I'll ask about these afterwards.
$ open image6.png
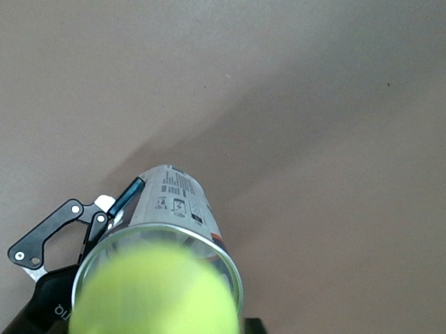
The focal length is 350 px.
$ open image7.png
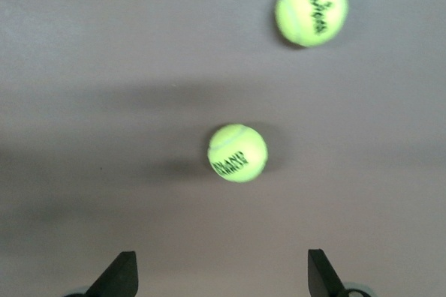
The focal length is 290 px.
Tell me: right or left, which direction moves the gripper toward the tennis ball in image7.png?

Right

